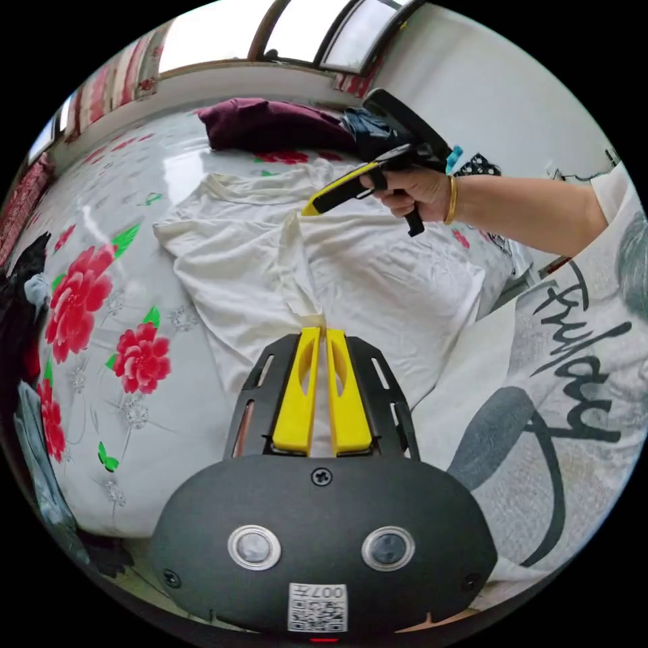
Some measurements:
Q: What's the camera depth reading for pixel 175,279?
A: 21.6 cm
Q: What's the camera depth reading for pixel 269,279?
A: 25.3 cm
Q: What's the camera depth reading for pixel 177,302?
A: 20.8 cm
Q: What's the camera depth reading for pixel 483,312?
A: 44.1 cm
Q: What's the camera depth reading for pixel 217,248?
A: 24.4 cm
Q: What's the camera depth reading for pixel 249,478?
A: 4.3 cm
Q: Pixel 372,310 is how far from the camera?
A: 29.0 cm
